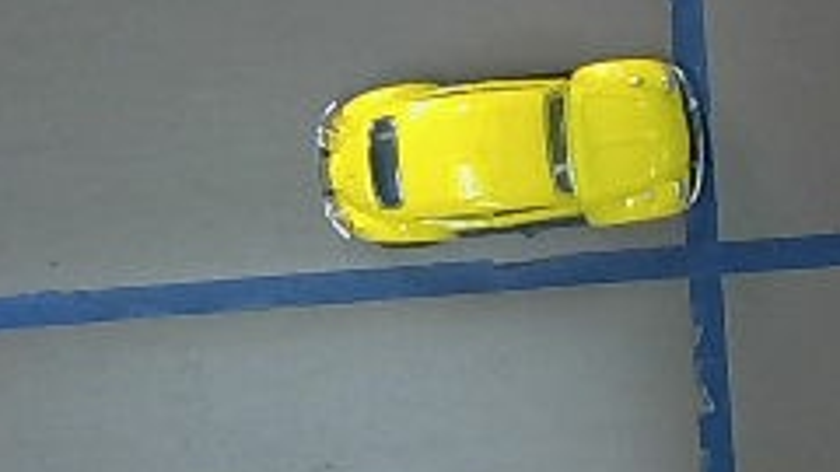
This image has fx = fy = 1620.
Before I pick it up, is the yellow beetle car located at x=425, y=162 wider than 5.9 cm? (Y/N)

N.

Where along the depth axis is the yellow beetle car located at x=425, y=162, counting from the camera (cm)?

Roughly 45.3 cm.

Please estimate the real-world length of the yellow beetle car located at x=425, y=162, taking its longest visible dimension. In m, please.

Roughly 0.111 m.

